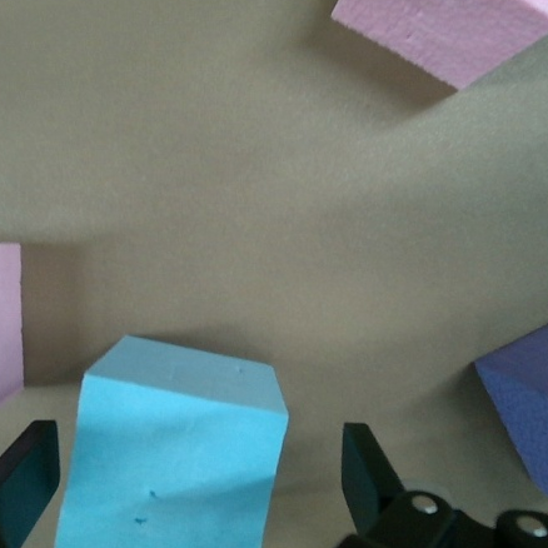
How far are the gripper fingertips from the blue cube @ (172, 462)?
approximately 0.030 m
